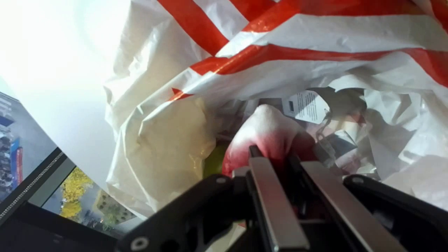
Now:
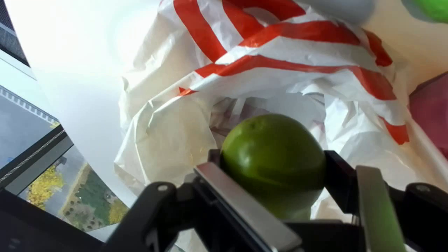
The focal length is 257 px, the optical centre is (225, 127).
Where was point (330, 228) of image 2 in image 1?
on the gripper
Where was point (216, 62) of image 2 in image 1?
[216, 55]
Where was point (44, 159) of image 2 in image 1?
[62, 163]
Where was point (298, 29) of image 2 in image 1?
[325, 0]
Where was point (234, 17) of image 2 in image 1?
out of view
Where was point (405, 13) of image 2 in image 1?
out of view
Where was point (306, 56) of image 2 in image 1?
[339, 41]
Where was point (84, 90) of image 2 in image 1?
[72, 101]
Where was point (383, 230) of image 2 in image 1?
on the gripper
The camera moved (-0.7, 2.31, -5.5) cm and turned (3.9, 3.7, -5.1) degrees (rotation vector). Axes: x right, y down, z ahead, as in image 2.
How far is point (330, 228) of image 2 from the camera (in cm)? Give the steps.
In image 1: it moves with the camera, so can't triangulate
Depth by eye ≈ 9.2 cm
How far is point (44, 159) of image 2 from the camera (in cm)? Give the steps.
In image 1: (62, 163)
Lens distortion: small
Without the rotation = (62, 163) rotated by (-3.9, -3.7, 5.1) degrees = (32, 167)
Parallax in x = 32 − 44 = -12 px
Pixels from centre = 32 − 225 = -193 px
Depth = (focal length × move right − pixels from centre × move ahead) ÷ parallax = (257 × (-0.7) − (-193) × (-5.5)) ÷ (-12) = (-179.9 − 1061.5) ÷ (-12) = -1241.4 ÷ (-12) = 103.5 cm
